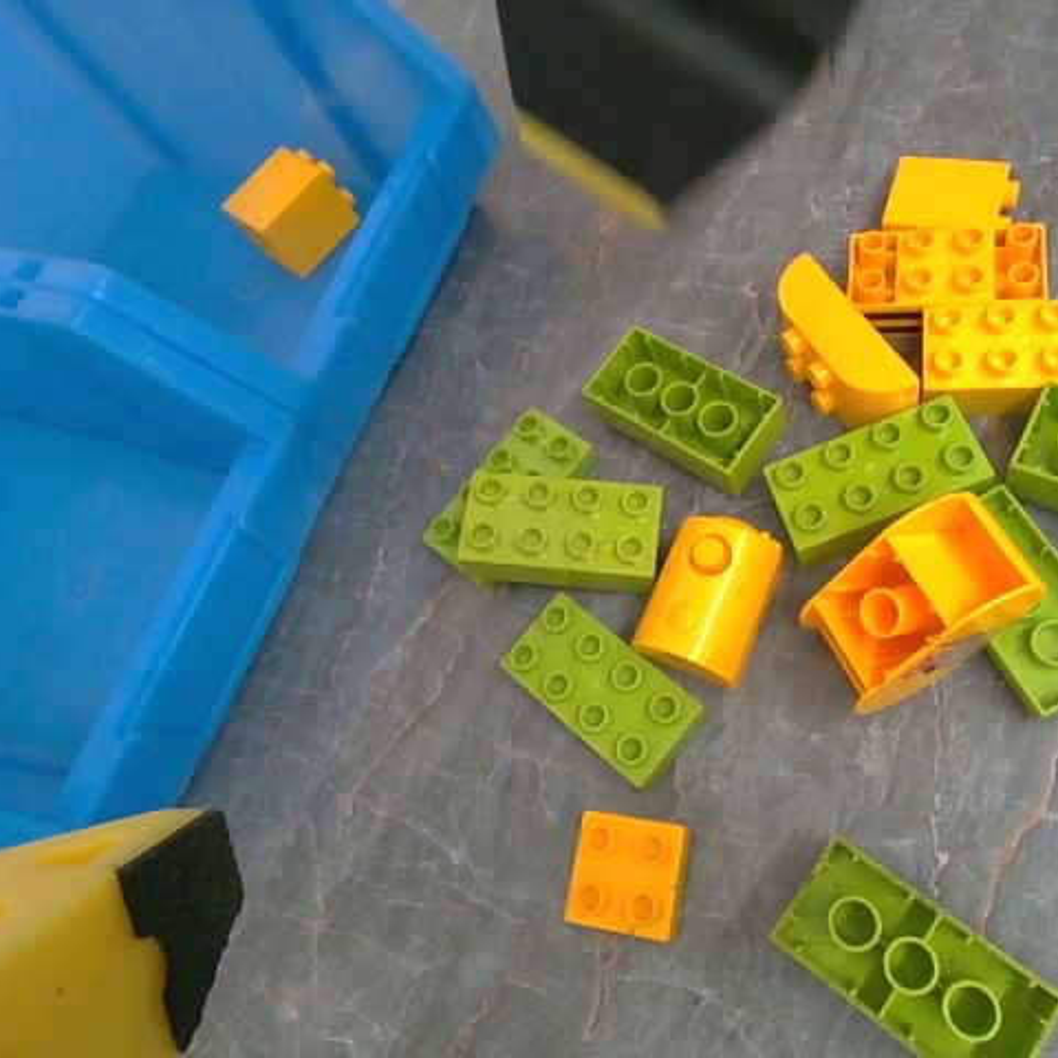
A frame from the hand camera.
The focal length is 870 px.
Question: I'd like to know the width of the small orange lego at column 629, row 876. Roughly is fine.
Answer: 3 cm.

Question: How far does the camera sit from the small orange lego at column 629, row 876? Roughly is fine.
Answer: 25 cm.

